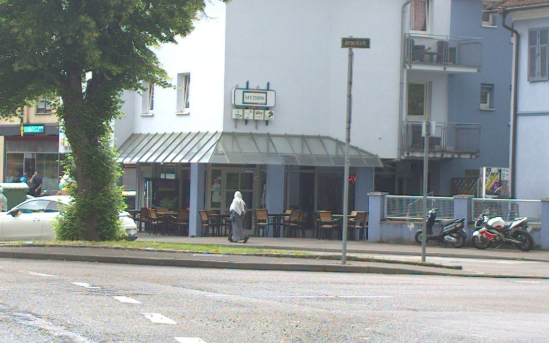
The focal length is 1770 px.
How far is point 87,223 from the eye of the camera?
38615mm

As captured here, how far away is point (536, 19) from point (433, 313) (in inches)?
1345

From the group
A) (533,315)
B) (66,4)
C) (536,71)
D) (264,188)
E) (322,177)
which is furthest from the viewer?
(322,177)

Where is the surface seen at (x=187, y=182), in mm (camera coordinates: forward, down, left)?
(63263, 380, 3112)

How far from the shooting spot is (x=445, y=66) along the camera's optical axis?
58909 mm

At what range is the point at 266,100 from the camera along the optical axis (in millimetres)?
56712

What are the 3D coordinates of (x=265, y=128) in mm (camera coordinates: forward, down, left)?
(56920, -1372, 290)

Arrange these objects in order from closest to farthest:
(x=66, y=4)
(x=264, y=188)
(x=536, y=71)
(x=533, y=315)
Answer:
(x=533, y=315) → (x=66, y=4) → (x=536, y=71) → (x=264, y=188)

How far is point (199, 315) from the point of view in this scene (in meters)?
19.9

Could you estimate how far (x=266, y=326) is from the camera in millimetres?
18583

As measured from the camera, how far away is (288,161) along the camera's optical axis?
57.4 meters

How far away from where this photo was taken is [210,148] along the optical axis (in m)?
58.0

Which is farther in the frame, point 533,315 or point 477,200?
point 477,200

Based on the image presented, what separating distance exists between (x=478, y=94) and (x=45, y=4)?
25.5m

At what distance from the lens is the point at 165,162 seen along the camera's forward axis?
66.7 m

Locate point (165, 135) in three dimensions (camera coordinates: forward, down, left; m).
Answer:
(61.04, -1.24, 3.76)

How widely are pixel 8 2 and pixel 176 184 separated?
28271mm

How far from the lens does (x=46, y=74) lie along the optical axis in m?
38.5

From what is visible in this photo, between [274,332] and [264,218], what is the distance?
46730mm

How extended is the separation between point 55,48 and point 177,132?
2307 centimetres

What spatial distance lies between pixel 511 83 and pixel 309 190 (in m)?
8.78

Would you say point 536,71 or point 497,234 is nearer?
point 497,234

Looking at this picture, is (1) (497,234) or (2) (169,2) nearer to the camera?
(2) (169,2)
